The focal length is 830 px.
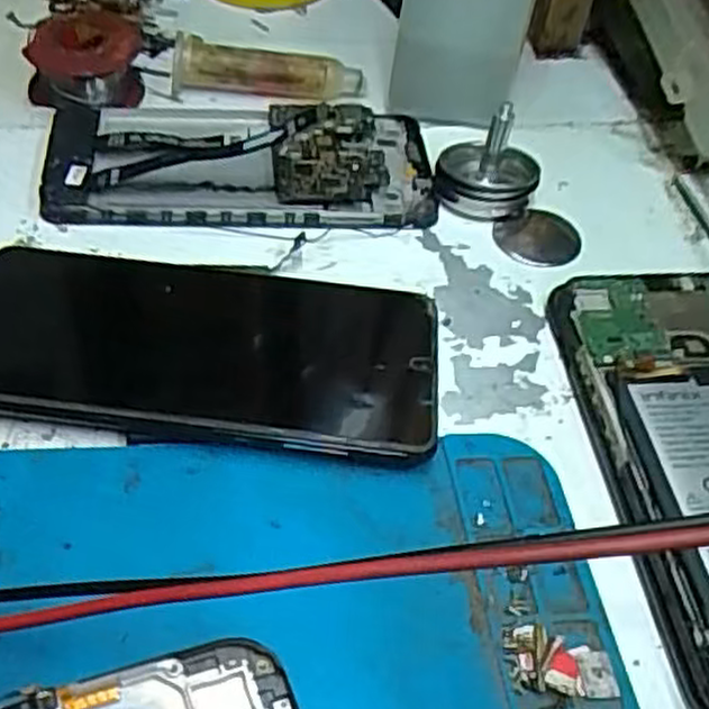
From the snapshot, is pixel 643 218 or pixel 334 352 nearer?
pixel 334 352

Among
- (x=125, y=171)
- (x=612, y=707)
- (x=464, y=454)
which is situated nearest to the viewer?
(x=612, y=707)

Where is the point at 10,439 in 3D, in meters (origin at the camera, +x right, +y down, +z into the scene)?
(-0.109, 0.027, 0.252)

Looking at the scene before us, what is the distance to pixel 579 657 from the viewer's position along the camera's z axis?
0.727 ft

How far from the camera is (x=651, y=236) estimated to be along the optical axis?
36.3 cm

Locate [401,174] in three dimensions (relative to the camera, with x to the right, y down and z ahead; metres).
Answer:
(0.018, -0.074, 0.364)

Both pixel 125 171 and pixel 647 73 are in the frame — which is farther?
pixel 647 73

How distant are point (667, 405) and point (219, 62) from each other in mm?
256

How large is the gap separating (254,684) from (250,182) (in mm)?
248

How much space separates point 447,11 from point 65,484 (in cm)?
25.2

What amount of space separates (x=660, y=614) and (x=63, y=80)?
0.320m

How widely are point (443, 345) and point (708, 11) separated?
0.623 feet

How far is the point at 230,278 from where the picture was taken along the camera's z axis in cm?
30.1

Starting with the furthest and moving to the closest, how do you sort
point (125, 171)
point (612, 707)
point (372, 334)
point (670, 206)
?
1. point (670, 206)
2. point (125, 171)
3. point (372, 334)
4. point (612, 707)

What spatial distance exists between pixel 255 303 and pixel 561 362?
0.109m

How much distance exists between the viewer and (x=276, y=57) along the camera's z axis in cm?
40.7

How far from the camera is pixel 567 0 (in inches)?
17.55

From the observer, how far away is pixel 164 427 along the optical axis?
0.817ft

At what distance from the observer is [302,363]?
1.030ft

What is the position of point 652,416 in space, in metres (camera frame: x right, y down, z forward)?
(0.092, 0.020, 0.271)

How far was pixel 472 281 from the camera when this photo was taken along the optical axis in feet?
1.075

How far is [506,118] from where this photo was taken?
34.5 centimetres

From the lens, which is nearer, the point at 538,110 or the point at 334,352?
the point at 334,352
